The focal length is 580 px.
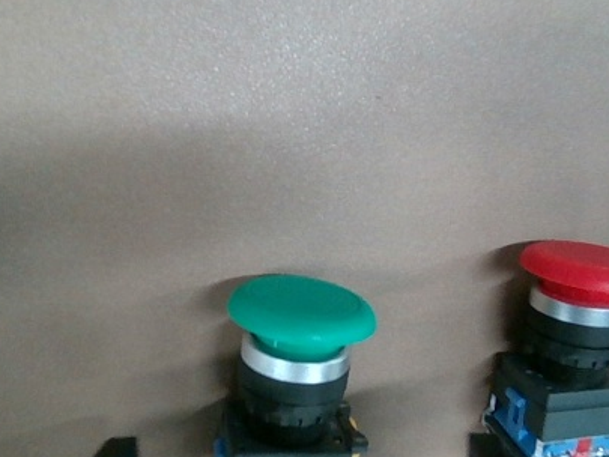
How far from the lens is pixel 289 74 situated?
0.500ft

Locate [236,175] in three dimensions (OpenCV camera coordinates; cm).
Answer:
(-1.8, -1.4, 15.5)

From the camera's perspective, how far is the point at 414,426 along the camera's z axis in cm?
18.1

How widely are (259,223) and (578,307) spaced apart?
0.09 meters

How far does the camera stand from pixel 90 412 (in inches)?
6.27

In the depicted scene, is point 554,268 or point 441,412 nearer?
point 554,268

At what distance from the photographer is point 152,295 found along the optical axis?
0.514 ft

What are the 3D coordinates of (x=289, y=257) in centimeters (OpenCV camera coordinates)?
(-0.4, 0.8, 16.2)

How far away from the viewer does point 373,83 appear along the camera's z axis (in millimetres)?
157

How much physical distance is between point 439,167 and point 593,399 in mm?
79

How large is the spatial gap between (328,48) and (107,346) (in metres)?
0.10

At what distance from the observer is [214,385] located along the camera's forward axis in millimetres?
165

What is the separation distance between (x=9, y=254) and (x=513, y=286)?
14.2 centimetres

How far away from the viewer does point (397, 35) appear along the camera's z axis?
15.6 centimetres

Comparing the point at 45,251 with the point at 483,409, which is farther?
the point at 483,409

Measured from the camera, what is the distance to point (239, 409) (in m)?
0.16

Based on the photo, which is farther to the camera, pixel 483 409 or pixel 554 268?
pixel 483 409
